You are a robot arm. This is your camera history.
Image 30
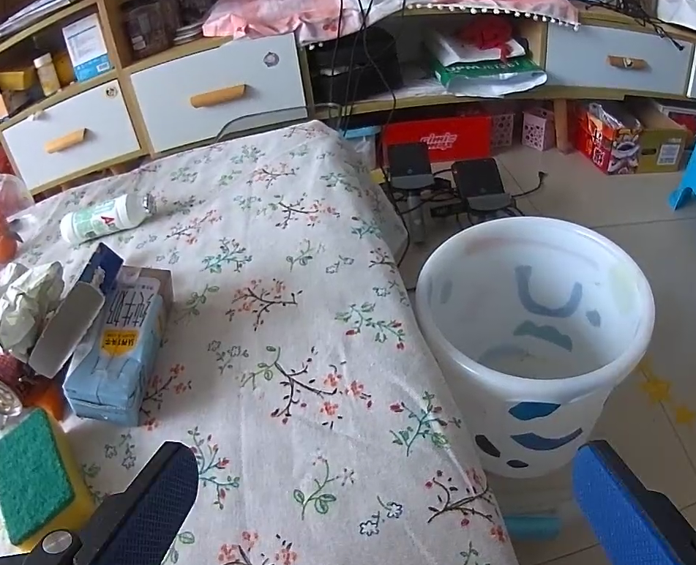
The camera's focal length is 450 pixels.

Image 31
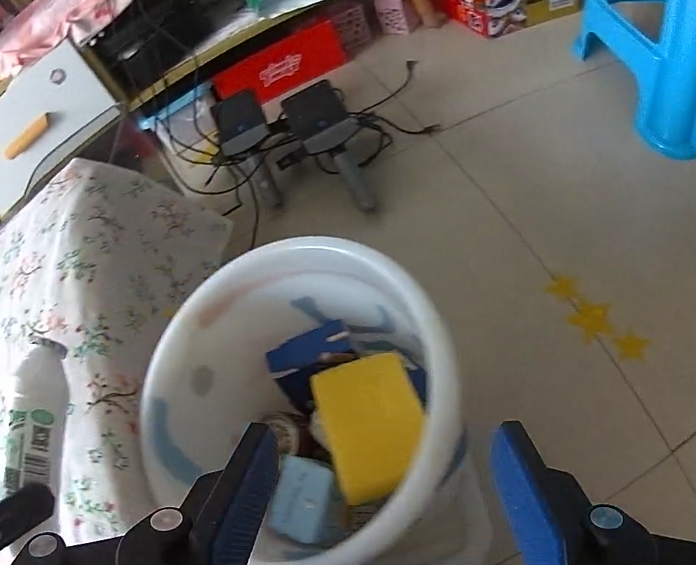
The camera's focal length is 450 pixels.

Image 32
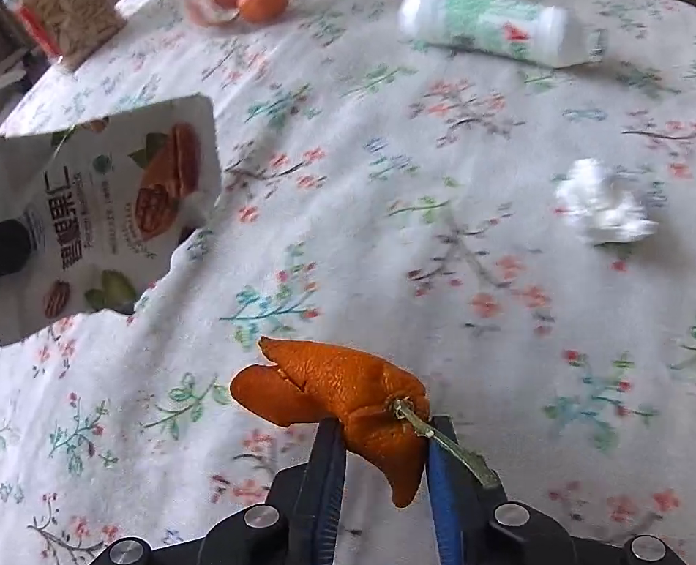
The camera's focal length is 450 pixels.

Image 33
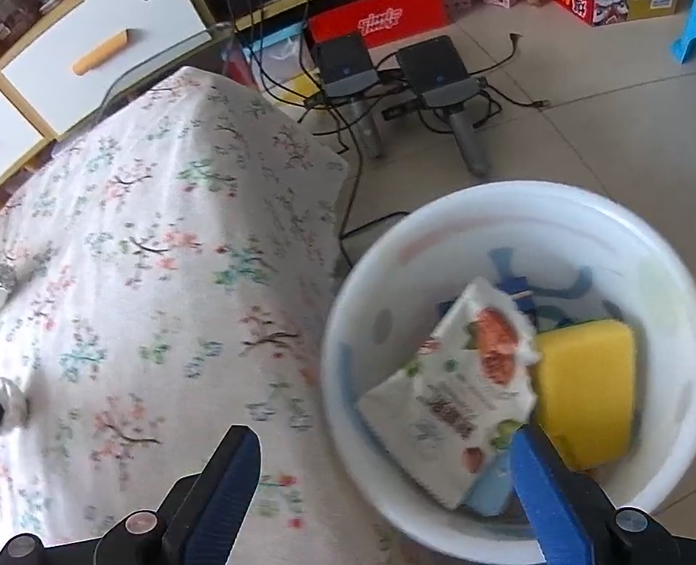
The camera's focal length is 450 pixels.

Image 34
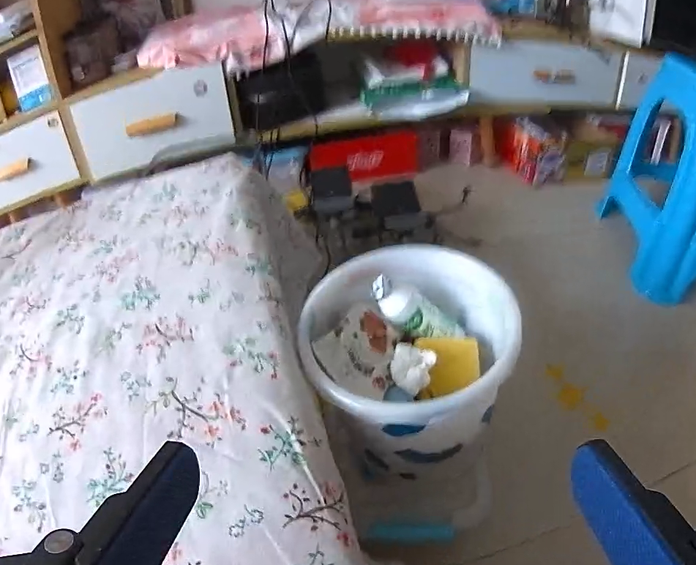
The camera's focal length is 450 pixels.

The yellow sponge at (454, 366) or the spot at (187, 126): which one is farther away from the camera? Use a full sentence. Ranking the yellow sponge at (454, 366) and the spot at (187, 126) by depth, the farther comes out as the spot at (187, 126).
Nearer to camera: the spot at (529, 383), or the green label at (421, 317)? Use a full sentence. For the spot at (529, 383) versus the green label at (421, 317), closer to the camera is the green label at (421, 317).
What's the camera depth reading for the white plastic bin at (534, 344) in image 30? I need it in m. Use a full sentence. The distance from the camera to the white plastic bin at (534, 344) in image 30 is 0.465 meters.
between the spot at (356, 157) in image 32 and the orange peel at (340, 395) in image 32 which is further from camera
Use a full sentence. Out of the spot at (356, 157) in image 32 and the orange peel at (340, 395) in image 32, the one further from the camera is the spot at (356, 157) in image 32.
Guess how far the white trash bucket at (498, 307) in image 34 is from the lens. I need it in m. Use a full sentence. The distance between the camera and the white trash bucket at (498, 307) in image 34 comes out to 0.389 meters.
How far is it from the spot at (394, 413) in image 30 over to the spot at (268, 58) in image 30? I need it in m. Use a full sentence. distance from the spot at (394, 413) in image 30 to the spot at (268, 58) in image 30 is roughly 0.832 meters
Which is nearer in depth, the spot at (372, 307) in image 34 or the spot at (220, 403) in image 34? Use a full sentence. Comparing the spot at (372, 307) in image 34 and the spot at (220, 403) in image 34, the smaller distance from the camera belongs to the spot at (220, 403) in image 34.
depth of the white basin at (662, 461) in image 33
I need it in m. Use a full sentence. Seen from the camera, the white basin at (662, 461) in image 33 lies at a depth of 0.148 meters.
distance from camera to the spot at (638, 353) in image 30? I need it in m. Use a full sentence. The camera sees the spot at (638, 353) in image 30 at a depth of 0.258 meters.
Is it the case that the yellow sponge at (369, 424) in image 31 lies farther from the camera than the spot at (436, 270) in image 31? no
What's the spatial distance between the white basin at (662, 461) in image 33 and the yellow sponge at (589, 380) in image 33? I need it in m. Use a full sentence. A straight line from the white basin at (662, 461) in image 33 to the yellow sponge at (589, 380) in image 33 would be 0.075 meters long.
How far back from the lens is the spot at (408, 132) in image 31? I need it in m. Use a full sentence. From the lens, the spot at (408, 132) in image 31 is about 0.750 meters away.
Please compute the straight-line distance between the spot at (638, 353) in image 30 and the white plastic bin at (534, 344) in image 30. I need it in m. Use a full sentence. The distance of the spot at (638, 353) in image 30 from the white plastic bin at (534, 344) in image 30 is about 0.209 meters.
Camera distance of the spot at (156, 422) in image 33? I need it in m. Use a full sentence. The image puts the spot at (156, 422) in image 33 at a depth of 0.212 meters.
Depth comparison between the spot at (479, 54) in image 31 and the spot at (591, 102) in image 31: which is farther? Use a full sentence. As for the spot at (479, 54) in image 31 and the spot at (591, 102) in image 31, the farther away is the spot at (479, 54) in image 31.
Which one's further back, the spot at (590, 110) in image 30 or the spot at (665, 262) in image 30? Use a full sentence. Given the spot at (590, 110) in image 30 and the spot at (665, 262) in image 30, the farther one from the lens is the spot at (590, 110) in image 30.
